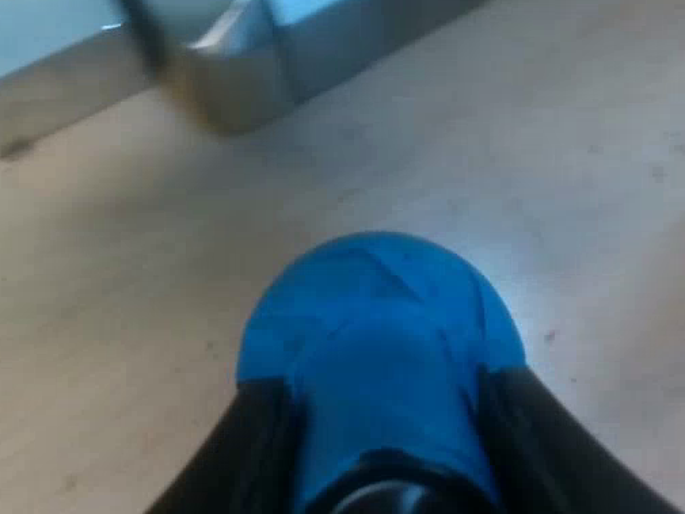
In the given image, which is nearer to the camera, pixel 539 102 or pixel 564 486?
pixel 564 486

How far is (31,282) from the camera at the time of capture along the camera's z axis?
8.98 inches

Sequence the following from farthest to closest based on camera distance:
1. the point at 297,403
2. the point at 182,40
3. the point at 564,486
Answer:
1. the point at 182,40
2. the point at 297,403
3. the point at 564,486

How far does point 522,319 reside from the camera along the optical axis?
0.784 feet

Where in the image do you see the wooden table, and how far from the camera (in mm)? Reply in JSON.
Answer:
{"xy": [582, 178], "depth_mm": 243}

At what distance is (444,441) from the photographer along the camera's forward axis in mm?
95

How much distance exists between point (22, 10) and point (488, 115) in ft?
0.421

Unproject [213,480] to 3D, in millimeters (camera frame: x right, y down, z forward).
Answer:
(-14, 24, 88)

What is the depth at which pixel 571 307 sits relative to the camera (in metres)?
0.240

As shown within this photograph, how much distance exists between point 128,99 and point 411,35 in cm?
8.1

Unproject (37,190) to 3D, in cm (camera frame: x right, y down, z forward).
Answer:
(-8.4, -1.8, 23.0)

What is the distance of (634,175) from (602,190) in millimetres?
11

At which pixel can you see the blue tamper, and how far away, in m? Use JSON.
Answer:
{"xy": [379, 327], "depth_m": 0.129}

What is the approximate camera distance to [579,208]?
0.795 ft

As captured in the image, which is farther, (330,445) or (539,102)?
(539,102)

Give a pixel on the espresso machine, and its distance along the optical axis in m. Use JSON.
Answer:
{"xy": [351, 2], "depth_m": 0.187}

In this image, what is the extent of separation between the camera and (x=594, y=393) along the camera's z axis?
9.43 inches

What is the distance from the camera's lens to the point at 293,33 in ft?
0.606

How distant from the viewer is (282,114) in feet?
0.763
